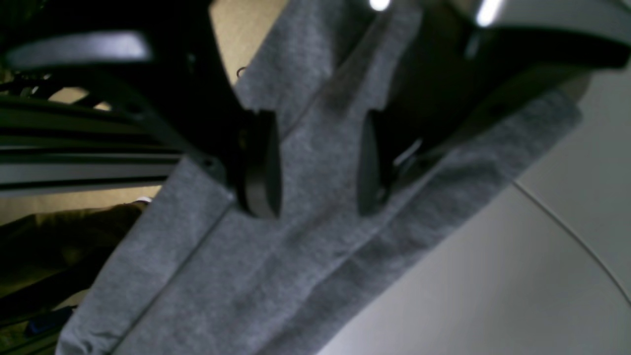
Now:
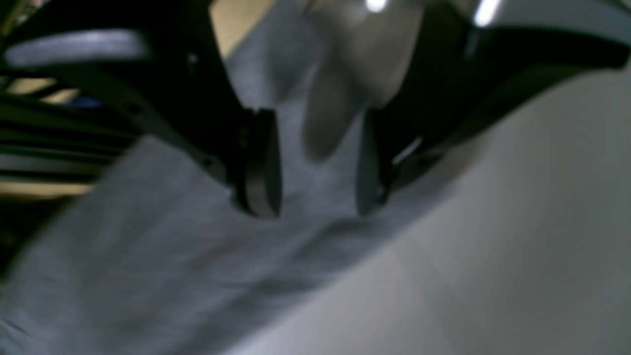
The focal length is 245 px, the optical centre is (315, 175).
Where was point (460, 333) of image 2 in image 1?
[575, 280]
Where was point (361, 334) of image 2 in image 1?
[462, 297]
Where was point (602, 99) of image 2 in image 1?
out of view
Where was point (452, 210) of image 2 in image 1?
[559, 150]
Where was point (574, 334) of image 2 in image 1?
out of view
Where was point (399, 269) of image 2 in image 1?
[501, 226]
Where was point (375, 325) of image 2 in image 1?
[478, 286]
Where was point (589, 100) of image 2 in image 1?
out of view
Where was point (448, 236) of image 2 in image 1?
[557, 180]
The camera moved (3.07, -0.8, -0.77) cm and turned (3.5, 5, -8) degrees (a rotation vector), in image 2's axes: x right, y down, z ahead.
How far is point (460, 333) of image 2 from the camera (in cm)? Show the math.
Match in image 1: (575, 280)
Lens distortion: too large to triangulate
Depth ≈ 14.3 cm
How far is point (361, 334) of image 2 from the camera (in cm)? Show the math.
Match in image 1: (462, 297)
Lens distortion: too large to triangulate
Depth ≈ 15.4 cm
